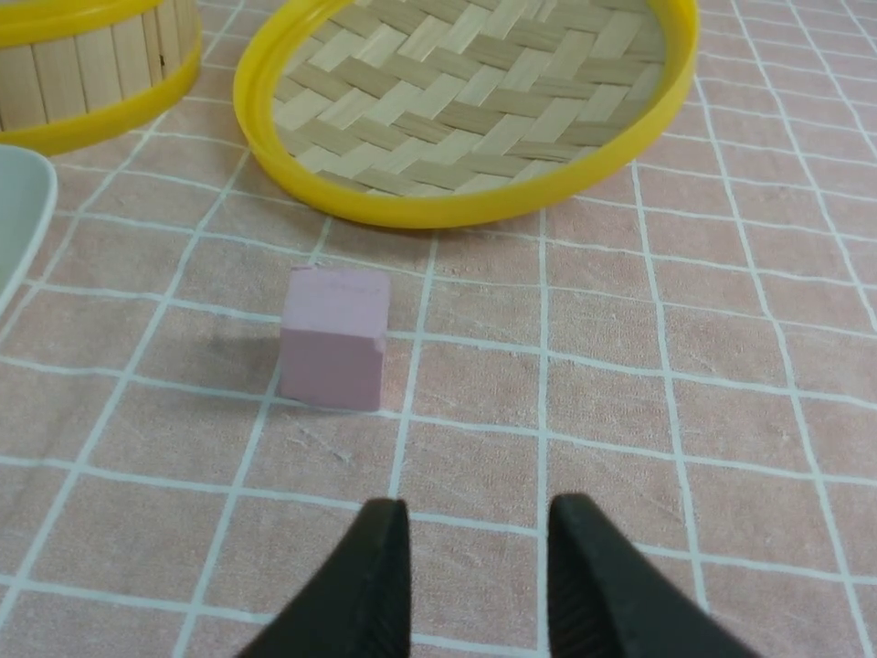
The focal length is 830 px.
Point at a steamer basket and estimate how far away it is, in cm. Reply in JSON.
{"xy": [38, 74], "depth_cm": 35.9}
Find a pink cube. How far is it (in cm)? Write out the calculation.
Pixel: (335, 316)
Edges: (327, 407), (339, 269)
Size in the image = sqrt((339 - 327)^2 + (407 - 269)^2) = 139 px
Actual size: about 4.8 cm
Distance = focal length * actual size / size in the image = 830 * 4.8 / 139 = 28.7 cm
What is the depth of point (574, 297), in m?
0.347
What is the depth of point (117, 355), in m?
0.295
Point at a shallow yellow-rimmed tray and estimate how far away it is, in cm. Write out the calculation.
Pixel: (437, 112)
Edges: (237, 114), (675, 114)
Size in the image = 675 - 237 = 438 px
Actual size: about 20.4 cm
Distance = focal length * actual size / size in the image = 830 * 20.4 / 438 = 38.7 cm
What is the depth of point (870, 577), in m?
0.259
